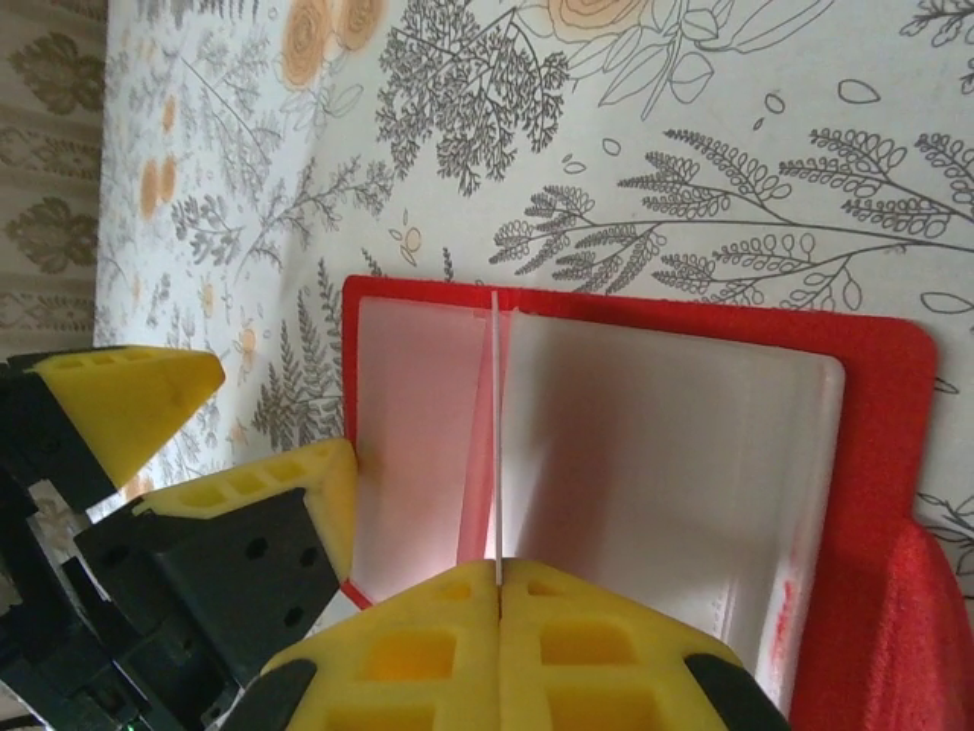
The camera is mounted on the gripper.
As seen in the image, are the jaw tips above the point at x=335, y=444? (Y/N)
N

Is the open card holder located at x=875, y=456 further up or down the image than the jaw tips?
up

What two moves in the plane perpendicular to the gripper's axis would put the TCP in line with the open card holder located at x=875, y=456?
2.3 in right; 0.8 in up

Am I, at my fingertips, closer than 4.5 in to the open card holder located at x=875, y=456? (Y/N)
Y

